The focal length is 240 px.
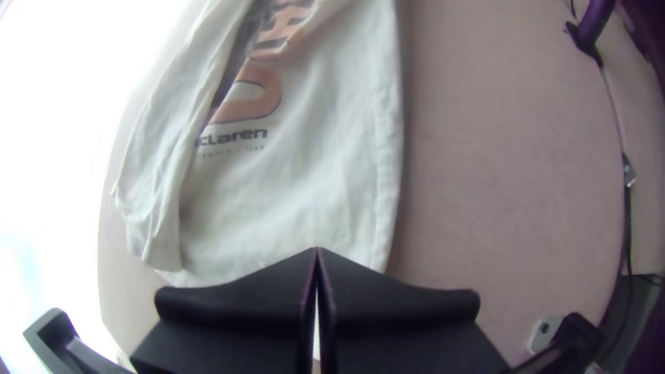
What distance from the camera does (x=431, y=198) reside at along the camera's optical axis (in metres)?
0.144

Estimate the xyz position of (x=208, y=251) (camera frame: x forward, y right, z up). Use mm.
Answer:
(193, -95, -53)

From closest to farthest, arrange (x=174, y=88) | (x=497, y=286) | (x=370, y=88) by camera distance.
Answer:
1. (x=497, y=286)
2. (x=370, y=88)
3. (x=174, y=88)

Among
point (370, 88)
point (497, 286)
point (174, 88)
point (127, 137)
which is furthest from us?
point (127, 137)

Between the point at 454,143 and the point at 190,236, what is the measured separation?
23.6 cm

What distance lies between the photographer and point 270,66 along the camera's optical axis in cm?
18.2

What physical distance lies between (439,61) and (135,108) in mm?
466

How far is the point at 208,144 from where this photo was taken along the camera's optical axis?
18.7 centimetres

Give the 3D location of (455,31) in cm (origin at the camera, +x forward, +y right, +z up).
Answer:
(15.0, 12.5, 14.3)

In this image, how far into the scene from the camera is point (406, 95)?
0.160 m

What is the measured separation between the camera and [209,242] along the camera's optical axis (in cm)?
19.5

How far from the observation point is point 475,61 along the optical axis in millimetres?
142

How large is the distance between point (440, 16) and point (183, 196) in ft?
0.978

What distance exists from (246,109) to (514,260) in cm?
23.1

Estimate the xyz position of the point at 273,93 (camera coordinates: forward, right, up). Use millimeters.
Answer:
(184, -35, 81)

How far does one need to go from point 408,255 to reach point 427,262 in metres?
0.014

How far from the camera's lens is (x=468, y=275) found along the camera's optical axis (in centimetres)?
12.6

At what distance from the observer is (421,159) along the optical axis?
15.0cm

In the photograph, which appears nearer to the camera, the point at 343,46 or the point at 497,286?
the point at 497,286

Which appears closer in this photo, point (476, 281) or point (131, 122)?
point (476, 281)

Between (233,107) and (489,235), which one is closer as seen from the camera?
(489,235)

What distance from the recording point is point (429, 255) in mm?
138

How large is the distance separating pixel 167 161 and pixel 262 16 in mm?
192
